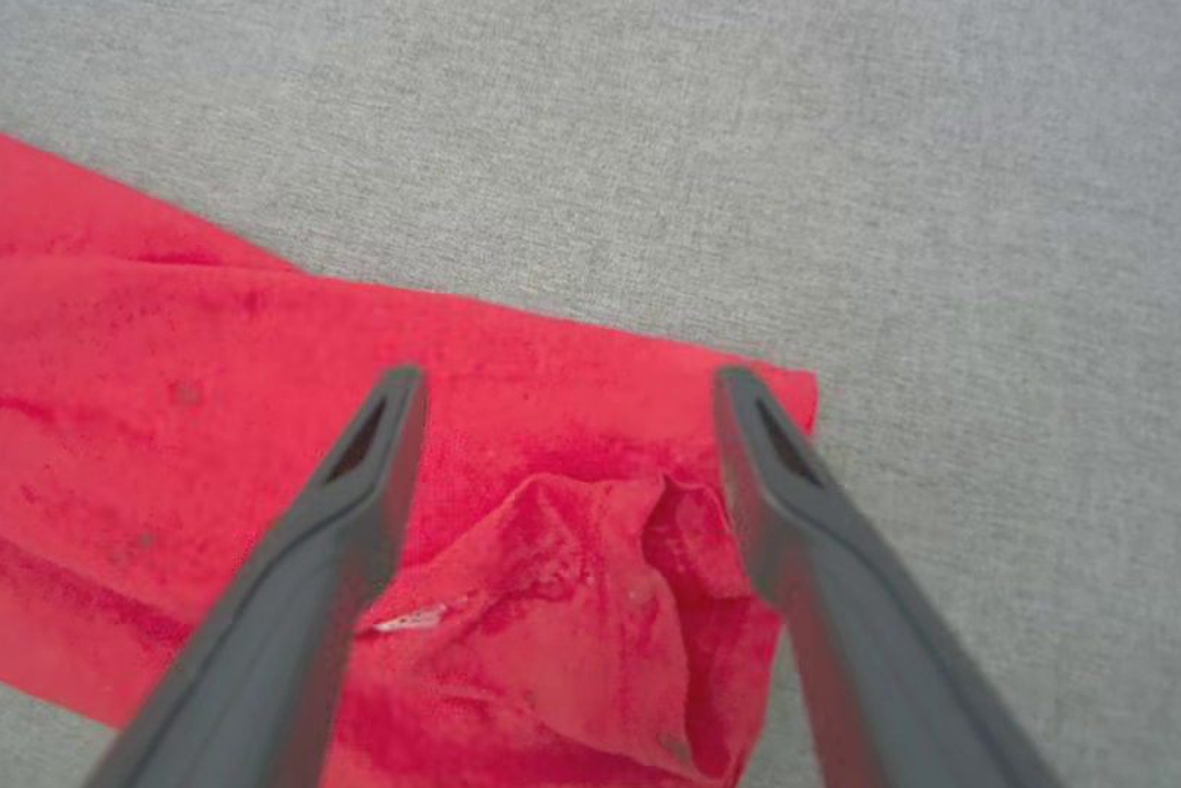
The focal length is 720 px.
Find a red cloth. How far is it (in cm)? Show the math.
Position in the image: (40, 384)
Edges: (77, 710), (232, 238)
Size in pixels = √((232 − 77)² + (710 − 238)²) = 497 px
Actual size ≈ 13.6 cm
Distance = focal length × actual size ÷ size in pixels = 720 × 13.6 ÷ 497 = 19.7 cm
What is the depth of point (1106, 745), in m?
0.17
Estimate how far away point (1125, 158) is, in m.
0.22
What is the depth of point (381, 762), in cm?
17.4
